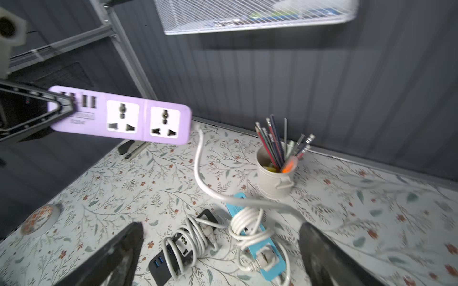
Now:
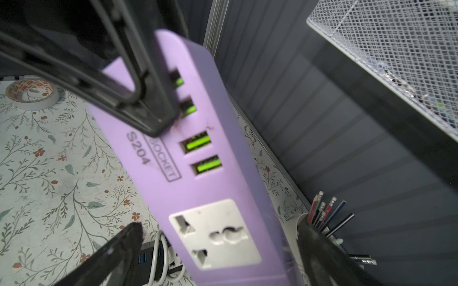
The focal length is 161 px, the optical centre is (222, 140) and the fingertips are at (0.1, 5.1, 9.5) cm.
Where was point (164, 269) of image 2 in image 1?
[179, 261]
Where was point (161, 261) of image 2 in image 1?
[174, 256]
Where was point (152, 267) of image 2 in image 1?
[167, 263]
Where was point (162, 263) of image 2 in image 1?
[175, 257]
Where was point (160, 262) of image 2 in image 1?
[173, 256]
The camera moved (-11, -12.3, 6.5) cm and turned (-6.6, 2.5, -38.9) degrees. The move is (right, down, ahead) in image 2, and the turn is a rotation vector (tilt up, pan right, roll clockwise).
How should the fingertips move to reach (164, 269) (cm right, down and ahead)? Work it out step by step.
Same point in image 1: (179, 261)
Lens distortion: small
Corrected for the turn = (179, 261) rotated by (6.6, -2.5, 38.9) degrees = (116, 185)
Disparity in y = 185 − 269 = -84 px
Pixels from centre = 185 − 140 = 45 px
Depth = (focal length × move down − pixels from centre × move ahead) / disparity = (161 × (-12.3) − 45 × 6.5) / (-84) = (-1980.3 − 292.5) / (-84) = -2272.8 / (-84) = 27.1 cm
Right of the camera ≈ -9.6 cm
Down from the camera ≈ 20.5 cm
Offset = (right, down, depth) − fingertips = (-9.6, 20.5, 27.1) − (0.1, 5.1, 9.5) = (-9.7, 15.4, 17.6) cm
Between the fingers? no
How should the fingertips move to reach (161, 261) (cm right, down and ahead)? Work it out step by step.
Same point in image 1: (174, 256)
Lens distortion: small
Corrected for the turn = (174, 256) rotated by (6.6, -2.5, 38.9) degrees = (115, 179)
Disparity in y = 179 − 261 = -82 px
Pixels from centre = 179 − 140 = 39 px
Depth = (focal length × move down − pixels from centre × move ahead) / disparity = (161 × (-12.3) − 39 × 6.5) / (-82) = (-1980.3 − 253.5) / (-82) = -2233.8 / (-82) = 27.2 cm
Right of the camera ≈ -10.2 cm
Down from the camera ≈ 19.2 cm
Offset = (right, down, depth) − fingertips = (-10.2, 19.2, 27.2) − (0.1, 5.1, 9.5) = (-10.3, 14.1, 17.7) cm
Between the fingers? no
